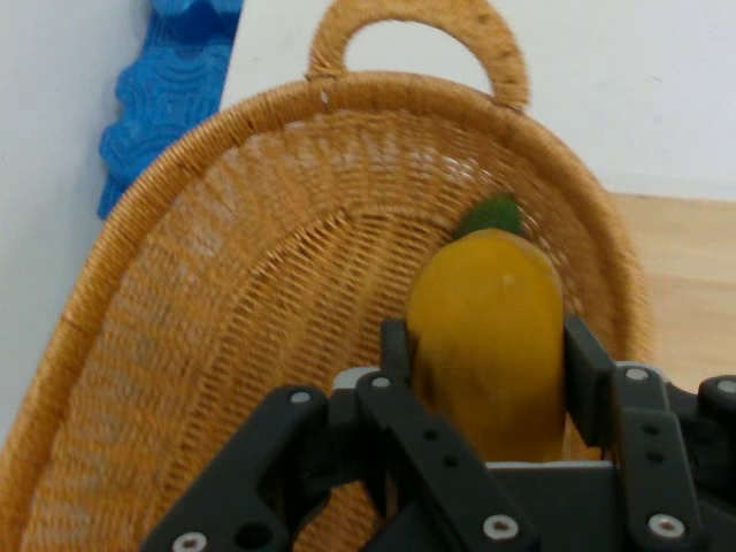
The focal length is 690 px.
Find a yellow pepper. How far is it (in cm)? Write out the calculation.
Pixel: (489, 345)
Edges: (407, 329), (563, 326)
Size in the image = sqrt((563 - 407)^2 + (329 - 326)^2) = 156 px
Physical size ≈ 4.0 cm
Distance = focal length * physical size / size in the image = 690 * 4.0 / 156 = 17.7 cm
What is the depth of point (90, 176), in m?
0.568
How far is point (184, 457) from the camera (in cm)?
37.0
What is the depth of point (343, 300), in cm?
38.5
